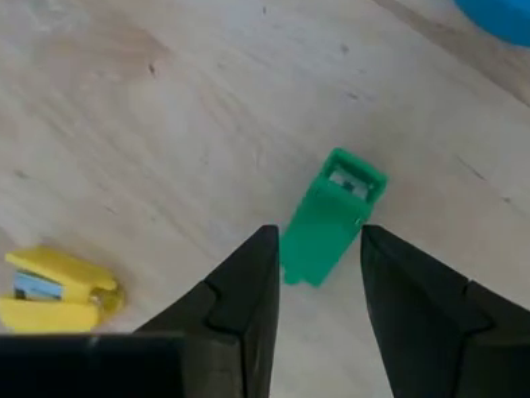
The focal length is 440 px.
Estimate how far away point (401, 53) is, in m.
0.118
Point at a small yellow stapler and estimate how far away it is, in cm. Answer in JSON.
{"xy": [68, 293], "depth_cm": 13.7}
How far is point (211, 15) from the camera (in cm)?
13.0
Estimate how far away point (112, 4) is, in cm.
13.8
